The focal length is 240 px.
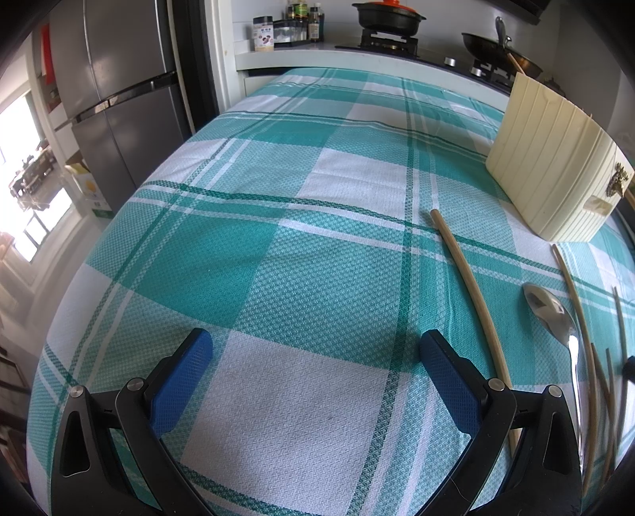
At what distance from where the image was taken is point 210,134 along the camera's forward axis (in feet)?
0.79

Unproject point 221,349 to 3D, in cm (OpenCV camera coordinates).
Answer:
(-4.5, 4.1, 10.7)

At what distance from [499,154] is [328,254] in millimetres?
221

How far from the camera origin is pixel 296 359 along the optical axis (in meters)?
0.10

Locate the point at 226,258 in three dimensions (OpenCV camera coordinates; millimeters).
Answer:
(-53, -3, 138)

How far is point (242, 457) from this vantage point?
3.05 inches

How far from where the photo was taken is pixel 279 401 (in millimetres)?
94

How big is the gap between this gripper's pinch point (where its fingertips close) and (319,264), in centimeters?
3.5

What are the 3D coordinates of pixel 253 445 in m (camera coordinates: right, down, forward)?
(-0.027, 0.078, 0.081)

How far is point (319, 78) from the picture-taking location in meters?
0.41

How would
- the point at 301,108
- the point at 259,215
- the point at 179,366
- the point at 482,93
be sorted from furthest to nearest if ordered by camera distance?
the point at 482,93 → the point at 301,108 → the point at 259,215 → the point at 179,366

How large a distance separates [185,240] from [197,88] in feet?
2.03

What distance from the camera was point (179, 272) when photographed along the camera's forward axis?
132mm

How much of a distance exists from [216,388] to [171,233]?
11.1 cm

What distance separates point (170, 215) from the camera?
0.16 meters

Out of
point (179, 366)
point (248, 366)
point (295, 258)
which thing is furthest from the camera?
point (295, 258)

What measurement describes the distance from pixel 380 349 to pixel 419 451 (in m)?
0.06

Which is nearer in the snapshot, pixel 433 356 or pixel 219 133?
pixel 433 356

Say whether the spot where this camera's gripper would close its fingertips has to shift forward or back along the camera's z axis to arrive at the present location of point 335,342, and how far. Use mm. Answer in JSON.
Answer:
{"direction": "back", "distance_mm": 20}

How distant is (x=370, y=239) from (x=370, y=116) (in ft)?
0.71

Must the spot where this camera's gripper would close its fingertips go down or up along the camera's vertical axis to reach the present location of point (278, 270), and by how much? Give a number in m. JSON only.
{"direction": "up", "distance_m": 0.031}

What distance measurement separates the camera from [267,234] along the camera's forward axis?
14.9cm

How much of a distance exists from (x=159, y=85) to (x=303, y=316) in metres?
0.81

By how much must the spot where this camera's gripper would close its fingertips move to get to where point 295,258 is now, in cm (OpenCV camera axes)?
(-1.1, -3.8, 0.8)

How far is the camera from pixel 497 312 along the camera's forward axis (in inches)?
4.62

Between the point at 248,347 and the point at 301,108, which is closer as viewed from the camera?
the point at 248,347
